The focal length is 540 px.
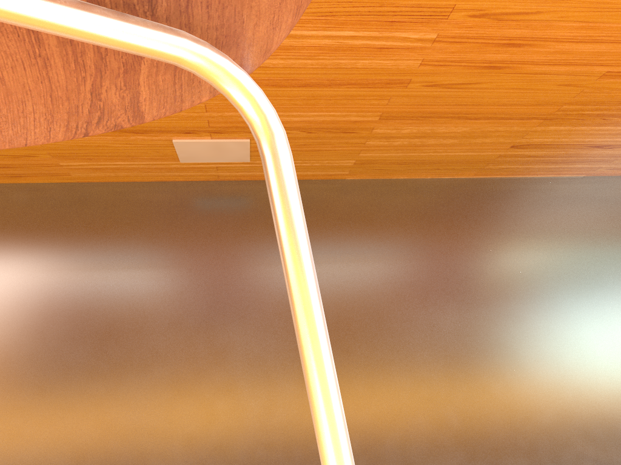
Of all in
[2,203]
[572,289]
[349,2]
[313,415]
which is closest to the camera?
[313,415]

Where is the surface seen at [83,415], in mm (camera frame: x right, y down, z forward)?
(-379, 305, 898)

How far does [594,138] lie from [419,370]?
0.50m

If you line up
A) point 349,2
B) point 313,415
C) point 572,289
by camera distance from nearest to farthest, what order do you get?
1. point 313,415
2. point 349,2
3. point 572,289

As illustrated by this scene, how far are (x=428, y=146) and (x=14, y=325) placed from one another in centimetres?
76

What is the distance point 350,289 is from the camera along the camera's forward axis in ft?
3.26

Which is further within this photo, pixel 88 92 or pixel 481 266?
pixel 481 266

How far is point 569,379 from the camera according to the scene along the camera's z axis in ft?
3.29

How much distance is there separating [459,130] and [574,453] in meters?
0.63

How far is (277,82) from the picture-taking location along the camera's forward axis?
65 cm

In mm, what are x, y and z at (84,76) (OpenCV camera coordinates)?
(-88, -61, 208)

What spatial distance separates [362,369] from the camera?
96 cm

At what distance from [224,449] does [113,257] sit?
0.39 meters

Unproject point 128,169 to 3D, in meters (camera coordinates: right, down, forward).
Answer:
(-0.31, -0.11, 0.92)

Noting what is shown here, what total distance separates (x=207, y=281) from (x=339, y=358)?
0.27 metres

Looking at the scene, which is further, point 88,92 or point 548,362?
point 548,362

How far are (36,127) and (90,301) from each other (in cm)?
79

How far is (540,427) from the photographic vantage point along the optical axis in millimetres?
977

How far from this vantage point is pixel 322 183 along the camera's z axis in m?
1.03

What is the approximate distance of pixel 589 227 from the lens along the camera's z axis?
3.52ft

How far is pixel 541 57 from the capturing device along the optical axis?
620 millimetres

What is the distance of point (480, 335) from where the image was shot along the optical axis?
1.00m
